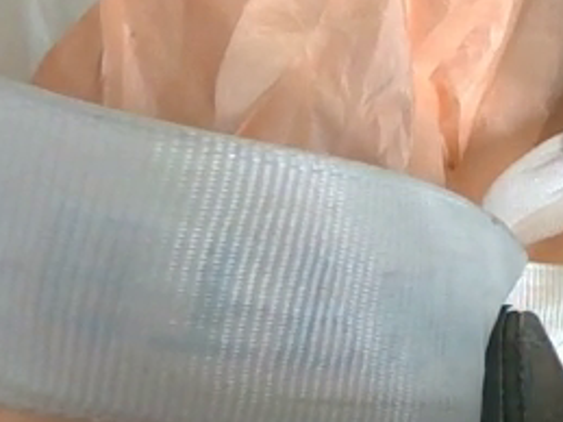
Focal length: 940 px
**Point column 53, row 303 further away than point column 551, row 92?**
No.

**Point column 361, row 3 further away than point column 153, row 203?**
Yes.

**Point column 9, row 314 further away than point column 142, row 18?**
No.

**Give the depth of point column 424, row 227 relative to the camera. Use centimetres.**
Around 10.8cm.

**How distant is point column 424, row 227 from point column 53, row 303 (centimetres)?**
About 4.0cm, straight-line.

